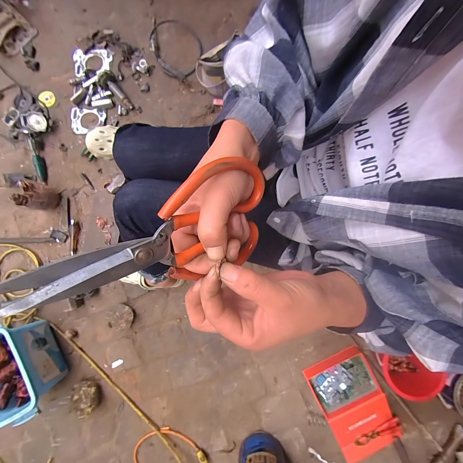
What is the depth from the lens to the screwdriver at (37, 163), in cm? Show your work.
Edges: (32, 136), (44, 184)
True span across the line of sight ~ 17.3 cm
Apparent span = sqrt((44 - 32)**2 + (184 - 136)**2) = 49 px
Focal length ~ 220 px
Depth = focal length * true span / apparent span = 220 * 17.3 / 49 = 77.7 cm
